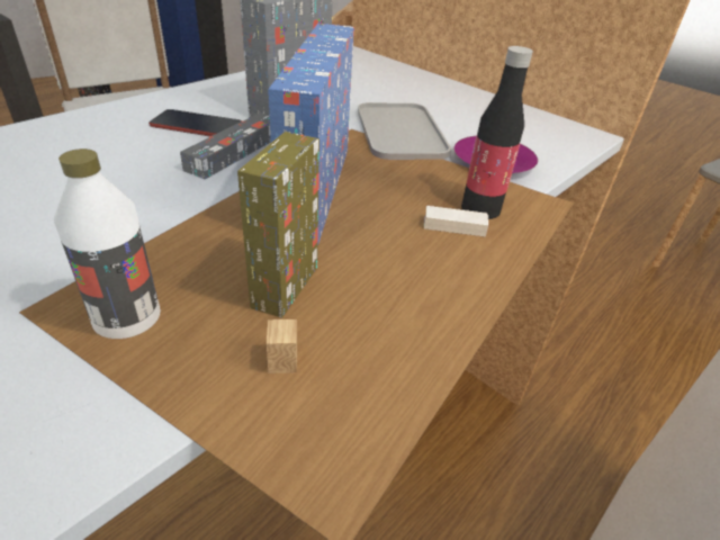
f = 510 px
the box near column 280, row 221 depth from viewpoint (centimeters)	49.1
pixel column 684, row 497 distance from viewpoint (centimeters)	50.7
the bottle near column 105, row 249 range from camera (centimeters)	46.1
